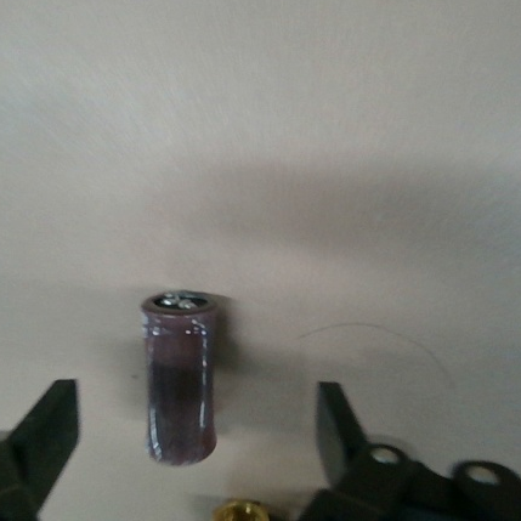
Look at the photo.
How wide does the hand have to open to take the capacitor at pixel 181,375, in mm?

It measures about 26 mm.

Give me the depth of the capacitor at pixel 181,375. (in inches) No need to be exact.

I'd estimate 7 in.

